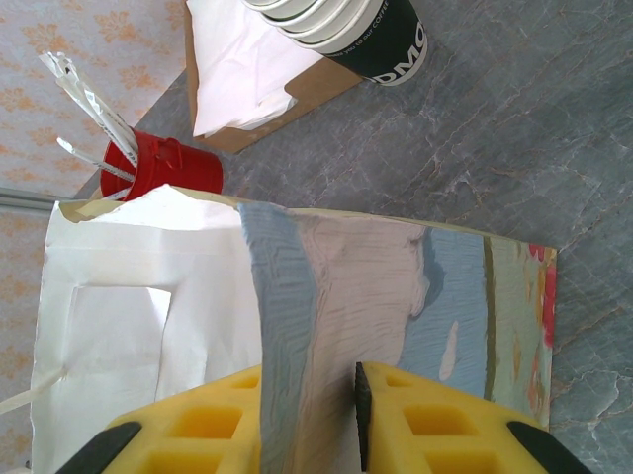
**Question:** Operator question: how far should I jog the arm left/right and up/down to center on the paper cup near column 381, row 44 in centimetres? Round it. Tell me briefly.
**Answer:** Shift 5cm right and 7cm up.

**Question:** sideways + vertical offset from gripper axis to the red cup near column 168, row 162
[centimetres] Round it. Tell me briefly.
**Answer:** You'd move 18cm left and 5cm down.

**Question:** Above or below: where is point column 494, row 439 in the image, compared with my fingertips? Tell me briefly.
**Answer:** In the image, point column 494, row 439 is below the fingertips.

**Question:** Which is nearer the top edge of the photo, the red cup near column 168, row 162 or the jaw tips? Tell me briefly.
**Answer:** The red cup near column 168, row 162 is nearer the top of the photo than the jaw tips.

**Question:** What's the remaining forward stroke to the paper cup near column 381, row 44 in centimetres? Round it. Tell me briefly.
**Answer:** Approx. 26cm.

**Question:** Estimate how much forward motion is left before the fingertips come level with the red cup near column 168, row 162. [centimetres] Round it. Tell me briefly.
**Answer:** Roughly 37cm.

